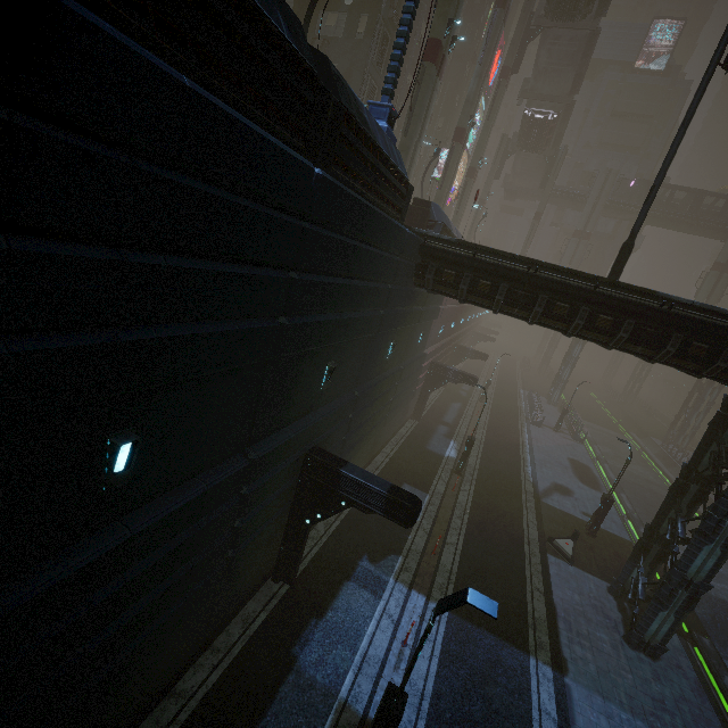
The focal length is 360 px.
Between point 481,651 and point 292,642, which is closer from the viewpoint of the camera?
point 292,642

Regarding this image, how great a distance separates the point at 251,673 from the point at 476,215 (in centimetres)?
5182

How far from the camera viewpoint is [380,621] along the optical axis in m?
11.7

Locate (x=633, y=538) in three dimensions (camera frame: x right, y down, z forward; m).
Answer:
(16.98, 11.02, 22.97)

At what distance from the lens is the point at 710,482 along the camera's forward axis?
45.8 ft

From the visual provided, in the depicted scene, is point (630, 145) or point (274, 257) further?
point (630, 145)

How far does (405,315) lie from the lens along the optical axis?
15.5 metres

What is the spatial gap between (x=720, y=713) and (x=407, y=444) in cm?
1661

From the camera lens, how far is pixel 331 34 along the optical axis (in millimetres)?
23391

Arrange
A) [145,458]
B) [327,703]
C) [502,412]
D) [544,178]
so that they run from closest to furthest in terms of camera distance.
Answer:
[145,458] < [327,703] < [502,412] < [544,178]

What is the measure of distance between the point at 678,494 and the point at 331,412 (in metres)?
14.1

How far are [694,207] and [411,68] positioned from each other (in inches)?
1614

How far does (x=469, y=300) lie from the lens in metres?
14.1

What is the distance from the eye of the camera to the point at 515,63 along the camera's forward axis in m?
35.1

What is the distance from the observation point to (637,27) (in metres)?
56.8

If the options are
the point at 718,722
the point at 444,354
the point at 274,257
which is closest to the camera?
the point at 274,257

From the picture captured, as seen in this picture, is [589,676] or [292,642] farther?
[589,676]

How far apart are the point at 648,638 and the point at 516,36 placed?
45880mm

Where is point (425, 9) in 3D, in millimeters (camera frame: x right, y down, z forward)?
(4920, -28123, 28891)

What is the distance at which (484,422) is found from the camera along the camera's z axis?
1278 inches

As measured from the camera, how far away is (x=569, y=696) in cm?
1117

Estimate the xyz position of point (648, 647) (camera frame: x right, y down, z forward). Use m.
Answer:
(10.43, 10.39, 13.32)

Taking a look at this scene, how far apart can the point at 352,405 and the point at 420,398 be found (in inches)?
605
